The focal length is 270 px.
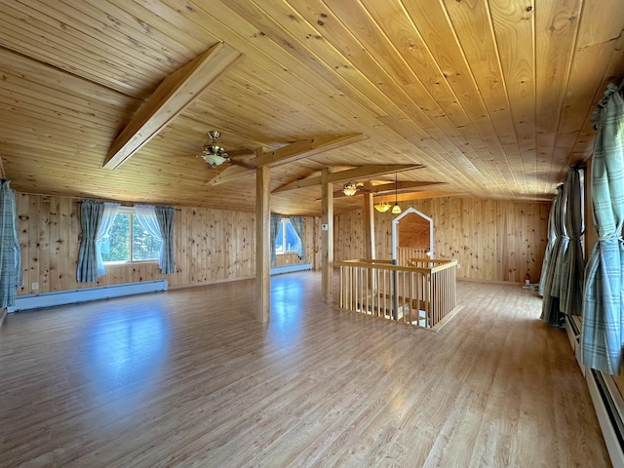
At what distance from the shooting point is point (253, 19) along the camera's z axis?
4.37ft

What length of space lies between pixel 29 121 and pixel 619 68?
4.89m

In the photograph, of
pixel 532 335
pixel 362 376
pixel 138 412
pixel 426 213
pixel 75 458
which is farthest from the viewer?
pixel 426 213

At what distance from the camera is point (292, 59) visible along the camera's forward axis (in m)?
1.67

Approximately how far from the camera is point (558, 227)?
3740 millimetres

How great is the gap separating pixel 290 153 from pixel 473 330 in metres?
3.56

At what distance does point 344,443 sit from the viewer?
1.74 m

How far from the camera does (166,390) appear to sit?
2348 millimetres

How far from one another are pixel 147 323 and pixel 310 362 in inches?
114

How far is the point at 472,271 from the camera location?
777 cm

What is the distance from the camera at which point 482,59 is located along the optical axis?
4.39ft

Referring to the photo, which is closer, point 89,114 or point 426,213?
point 89,114

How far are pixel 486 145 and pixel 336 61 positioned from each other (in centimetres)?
186

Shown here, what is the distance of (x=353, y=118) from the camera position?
8.18ft

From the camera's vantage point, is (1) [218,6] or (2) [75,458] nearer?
(1) [218,6]

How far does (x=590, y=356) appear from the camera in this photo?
5.46 feet

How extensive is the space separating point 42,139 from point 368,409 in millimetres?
4772

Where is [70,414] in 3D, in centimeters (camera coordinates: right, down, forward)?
(-182, 136, 203)

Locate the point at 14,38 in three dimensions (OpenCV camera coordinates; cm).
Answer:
(-205, -135, 185)

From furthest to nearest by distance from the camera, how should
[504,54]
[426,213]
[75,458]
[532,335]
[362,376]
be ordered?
1. [426,213]
2. [532,335]
3. [362,376]
4. [75,458]
5. [504,54]

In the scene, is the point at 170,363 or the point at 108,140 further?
the point at 108,140

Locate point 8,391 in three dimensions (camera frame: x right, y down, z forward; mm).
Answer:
(-2626, 1361, 2328)

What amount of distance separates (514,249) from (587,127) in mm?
6388
